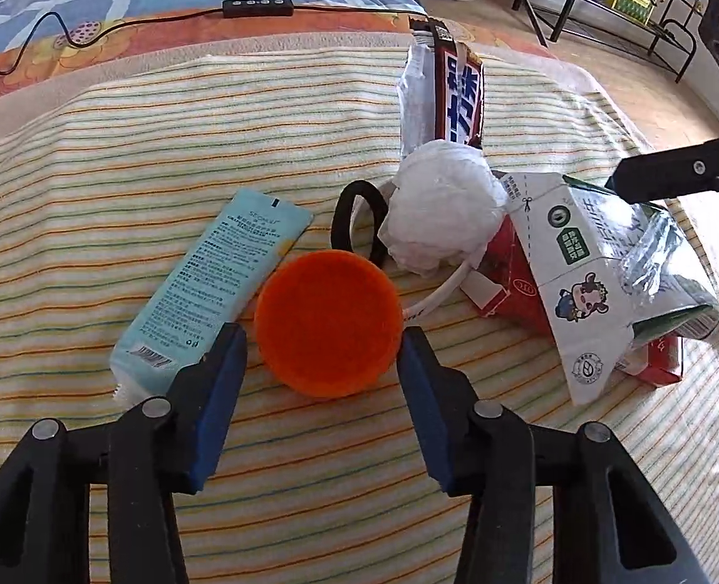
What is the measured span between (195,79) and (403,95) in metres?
0.129

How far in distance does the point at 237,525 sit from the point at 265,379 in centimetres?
5.4

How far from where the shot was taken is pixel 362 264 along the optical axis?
0.116 meters

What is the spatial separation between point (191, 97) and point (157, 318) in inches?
5.28

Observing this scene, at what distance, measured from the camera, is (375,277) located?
4.57 inches

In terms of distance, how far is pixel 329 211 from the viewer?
16.7 cm

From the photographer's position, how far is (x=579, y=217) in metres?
0.131

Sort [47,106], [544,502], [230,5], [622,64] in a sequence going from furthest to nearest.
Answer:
[622,64]
[230,5]
[47,106]
[544,502]

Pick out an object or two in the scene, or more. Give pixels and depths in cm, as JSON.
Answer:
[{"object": "white crumpled wad", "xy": [441, 211], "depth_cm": 13.7}, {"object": "remote", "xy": [258, 8], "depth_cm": 27.1}, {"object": "light blue tube", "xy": [216, 283], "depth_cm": 13.1}, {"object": "green-and-white milk carton", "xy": [585, 273], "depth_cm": 13.1}, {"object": "orange cup", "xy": [327, 322], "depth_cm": 11.5}, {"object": "snack wrapper", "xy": [460, 98], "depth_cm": 14.2}]

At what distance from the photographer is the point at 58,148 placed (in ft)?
0.470

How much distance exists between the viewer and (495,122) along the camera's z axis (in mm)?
230

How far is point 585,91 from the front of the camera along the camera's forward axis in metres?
0.308

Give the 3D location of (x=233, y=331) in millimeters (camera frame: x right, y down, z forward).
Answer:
(-36, 12, 108)

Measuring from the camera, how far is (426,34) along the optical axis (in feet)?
0.430

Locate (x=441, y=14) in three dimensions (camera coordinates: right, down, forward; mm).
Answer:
(324, -969, 1098)

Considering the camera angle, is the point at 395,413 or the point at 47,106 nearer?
the point at 395,413

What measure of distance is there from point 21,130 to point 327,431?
0.236 meters

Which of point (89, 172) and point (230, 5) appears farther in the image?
point (230, 5)
